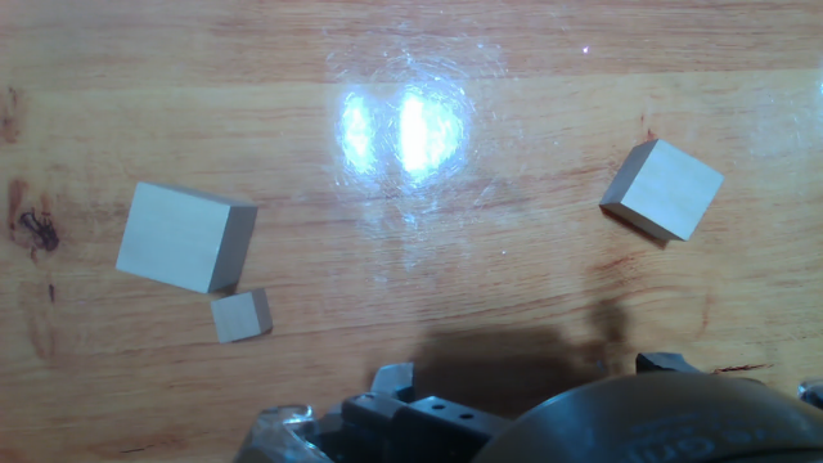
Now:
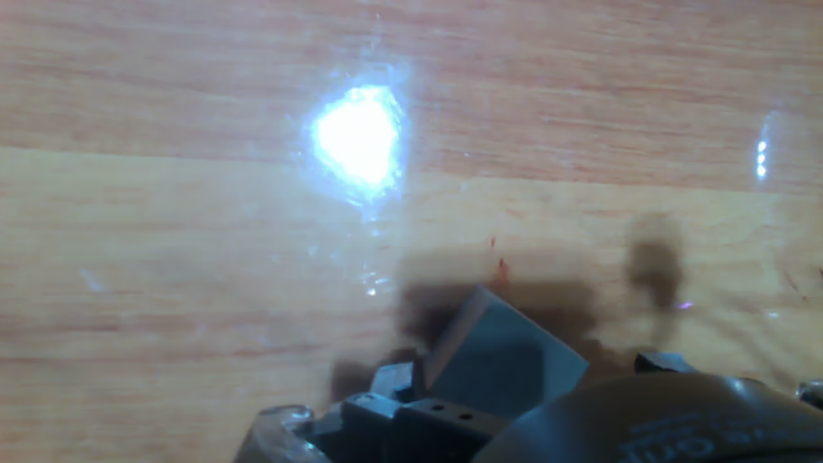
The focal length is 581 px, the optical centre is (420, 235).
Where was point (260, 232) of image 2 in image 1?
[484, 124]
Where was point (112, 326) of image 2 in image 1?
[395, 193]
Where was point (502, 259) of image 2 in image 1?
[649, 129]
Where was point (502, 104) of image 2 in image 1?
[640, 23]
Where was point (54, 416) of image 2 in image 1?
[361, 255]
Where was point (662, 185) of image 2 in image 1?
[757, 69]
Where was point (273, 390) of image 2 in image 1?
[500, 229]
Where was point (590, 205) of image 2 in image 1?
[707, 86]
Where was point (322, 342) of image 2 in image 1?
[530, 195]
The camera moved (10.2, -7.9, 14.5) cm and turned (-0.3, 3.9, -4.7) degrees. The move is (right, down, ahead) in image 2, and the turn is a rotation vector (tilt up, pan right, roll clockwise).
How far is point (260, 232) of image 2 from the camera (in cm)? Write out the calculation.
Match in image 1: (484, 124)
Lens distortion: small
Corrected for the turn = (484, 124) rotated by (0.3, -3.9, 4.7) degrees = (453, 125)
Shift in x = 453 - 260 = 193 px
Pixels from centre = 453 - 420 = 33 px
Depth = (focal length * move right - pixels from centre * move ahead) / shift = (581 * 10.2 - 33 * 14.5) / 193 = (5926.2 - 478.5) / 193 = 5447.7 / 193 = 28.2 cm
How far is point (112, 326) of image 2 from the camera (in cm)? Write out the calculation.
Match in image 1: (395, 193)
Lens distortion: small
Corrected for the turn = (395, 193) rotated by (0.3, -3.9, 4.7) degrees = (359, 186)
Shift in x = 359 - 112 = 247 px
Pixels from centre = 359 - 420 = -61 px
Depth = (focal length * move right - pixels from centre * move ahead) / shift = (581 * 10.2 - (-61) * 14.5) / 247 = (5926.2 - (-884.5)) / 247 = 6810.7 / 247 = 27.6 cm
